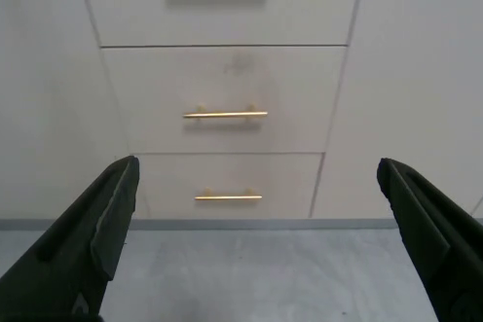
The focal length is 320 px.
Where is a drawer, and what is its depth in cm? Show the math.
Position in the image: (278, 79)
Opposite edges: (119, 100), (334, 99)
Size in the image = √((334 - 119)² + (100 - 99)²) = 215 px
Real size ≈ 37.7 cm
Depth = focal length · real size / size in the image = 320 · 37.7 / 215 = 56.1 cm
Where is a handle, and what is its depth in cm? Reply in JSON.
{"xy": [250, 196], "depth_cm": 69.6}
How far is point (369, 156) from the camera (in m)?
0.630
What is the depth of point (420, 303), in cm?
71.1
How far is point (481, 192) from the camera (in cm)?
69.6
